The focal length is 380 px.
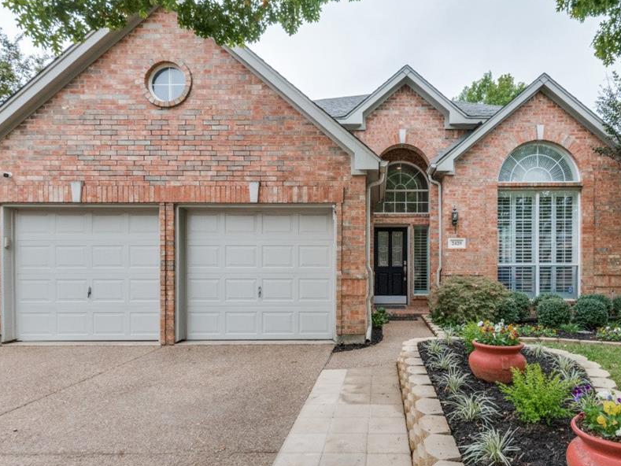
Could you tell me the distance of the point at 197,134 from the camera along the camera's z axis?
699cm

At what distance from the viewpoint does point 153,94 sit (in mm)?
7087

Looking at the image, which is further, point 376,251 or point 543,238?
point 376,251

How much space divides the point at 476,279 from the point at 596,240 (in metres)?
3.52

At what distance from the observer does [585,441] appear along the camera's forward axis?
195 cm

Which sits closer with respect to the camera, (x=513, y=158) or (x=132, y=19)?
(x=132, y=19)

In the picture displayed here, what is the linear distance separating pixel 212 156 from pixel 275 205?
4.74 feet

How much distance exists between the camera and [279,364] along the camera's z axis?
5.71 m

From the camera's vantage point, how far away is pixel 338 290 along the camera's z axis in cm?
672

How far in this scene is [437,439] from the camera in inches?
102

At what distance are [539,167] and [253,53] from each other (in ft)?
24.5

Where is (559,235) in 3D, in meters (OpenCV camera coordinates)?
(6.39, 0.07, 9.16)

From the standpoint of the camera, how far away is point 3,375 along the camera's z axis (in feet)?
18.1

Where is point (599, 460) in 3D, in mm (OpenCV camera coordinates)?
(1535, 1206, 1859)

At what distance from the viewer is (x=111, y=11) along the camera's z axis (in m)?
5.18

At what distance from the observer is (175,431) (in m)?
3.63

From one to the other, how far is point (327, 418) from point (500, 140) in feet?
27.5

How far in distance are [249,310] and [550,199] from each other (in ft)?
26.0

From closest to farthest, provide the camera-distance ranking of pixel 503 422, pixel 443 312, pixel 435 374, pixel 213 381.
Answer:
pixel 503 422
pixel 435 374
pixel 213 381
pixel 443 312

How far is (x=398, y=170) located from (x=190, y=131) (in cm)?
638

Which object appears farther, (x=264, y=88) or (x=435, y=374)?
(x=264, y=88)

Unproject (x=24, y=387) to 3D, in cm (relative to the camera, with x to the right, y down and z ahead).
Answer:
(-359, 196, 501)

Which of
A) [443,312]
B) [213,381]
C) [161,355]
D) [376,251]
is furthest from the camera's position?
[376,251]
